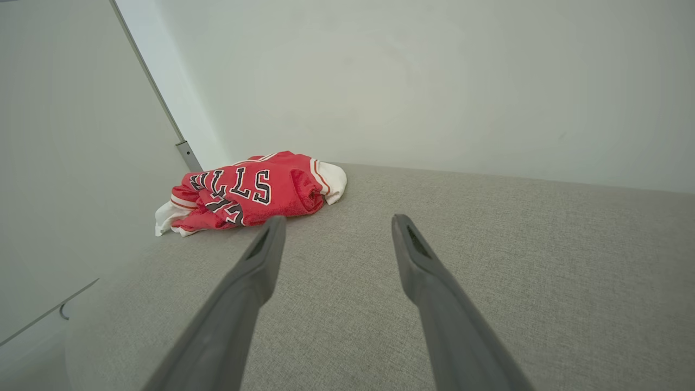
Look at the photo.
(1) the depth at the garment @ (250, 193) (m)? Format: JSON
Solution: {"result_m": 0.356}
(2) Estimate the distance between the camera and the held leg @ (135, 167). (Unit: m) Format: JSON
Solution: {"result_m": null}
